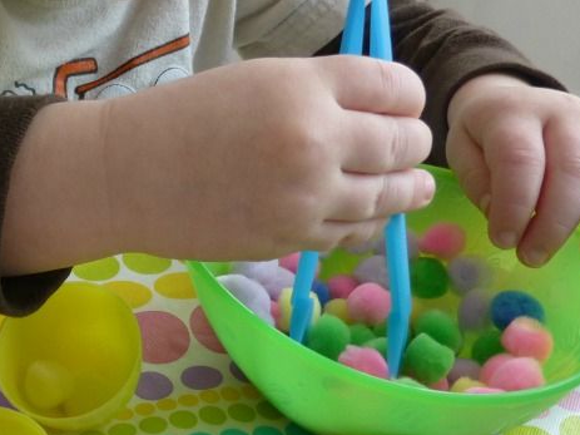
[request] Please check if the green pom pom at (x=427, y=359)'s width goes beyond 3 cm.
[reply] no
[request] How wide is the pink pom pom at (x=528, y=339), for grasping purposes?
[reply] About 1.4 cm across.
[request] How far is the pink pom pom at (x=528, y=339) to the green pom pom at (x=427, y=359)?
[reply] Somewhere around 3.2 cm.
